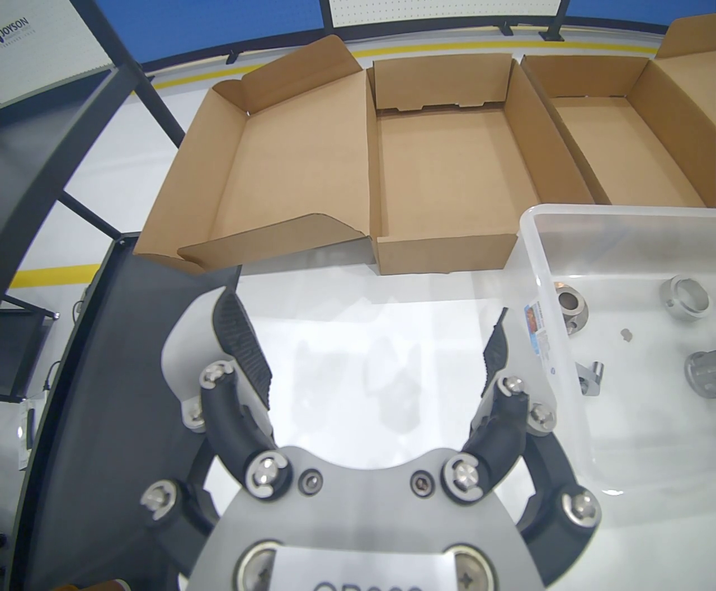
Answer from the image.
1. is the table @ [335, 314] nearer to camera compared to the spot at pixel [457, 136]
yes
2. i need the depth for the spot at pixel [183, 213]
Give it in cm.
30.9 cm
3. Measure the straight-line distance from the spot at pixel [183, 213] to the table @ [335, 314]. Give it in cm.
21.8 cm
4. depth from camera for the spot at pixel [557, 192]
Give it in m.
0.288 m
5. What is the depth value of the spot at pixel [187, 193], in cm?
31.8 cm
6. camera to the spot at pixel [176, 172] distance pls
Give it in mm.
316 mm
